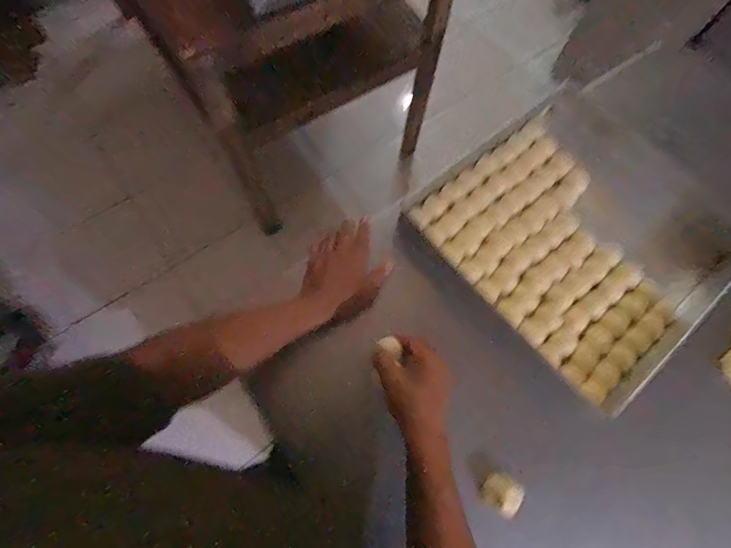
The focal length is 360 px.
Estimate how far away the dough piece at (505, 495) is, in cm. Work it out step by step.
Opposite edges: (485, 478), (519, 508)
True size: about 6.0 cm
Apparent size = sqrt((519 - 485)^2 + (508 - 478)^2) = 45 px
Distance = focal length * true size / apparent size = 360 * 6.0 / 45 = 48.0 cm
